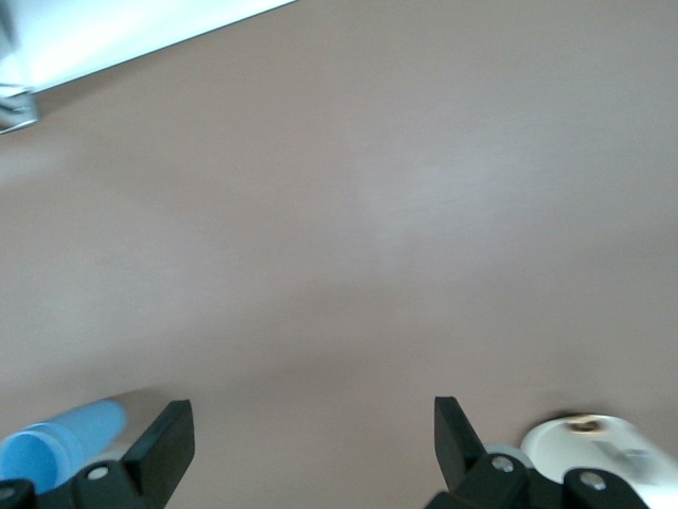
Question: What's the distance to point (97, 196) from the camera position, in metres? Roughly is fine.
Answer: about 0.57 metres

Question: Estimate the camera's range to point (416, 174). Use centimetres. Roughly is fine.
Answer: about 53 centimetres

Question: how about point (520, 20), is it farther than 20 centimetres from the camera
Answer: yes

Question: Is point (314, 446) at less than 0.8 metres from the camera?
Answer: yes

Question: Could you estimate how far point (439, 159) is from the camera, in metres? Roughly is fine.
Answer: about 0.52 metres

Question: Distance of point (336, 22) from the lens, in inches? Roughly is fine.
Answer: about 21 inches

